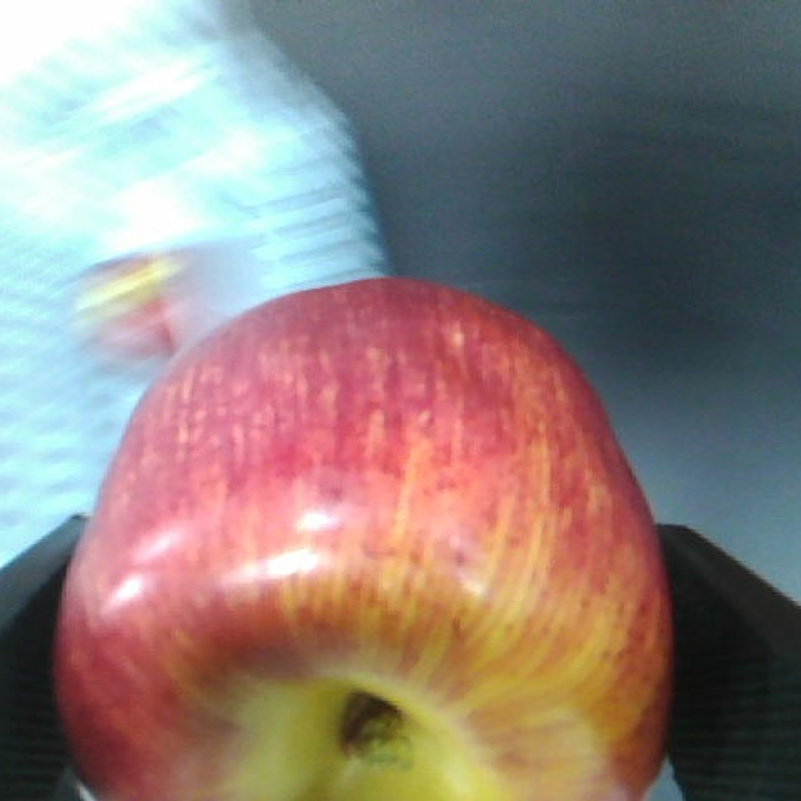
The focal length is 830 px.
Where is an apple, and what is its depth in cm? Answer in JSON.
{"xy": [367, 576], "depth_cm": 8.4}
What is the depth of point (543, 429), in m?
0.099
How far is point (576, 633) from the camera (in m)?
0.087
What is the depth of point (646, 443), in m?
0.341
